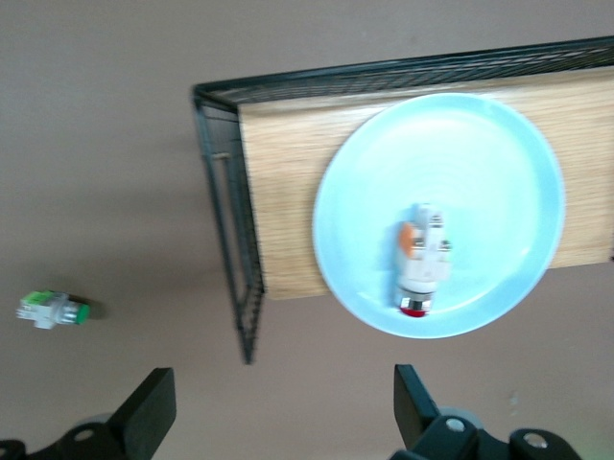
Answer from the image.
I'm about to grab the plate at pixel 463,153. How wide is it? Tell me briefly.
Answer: I'd say 0.188 meters.
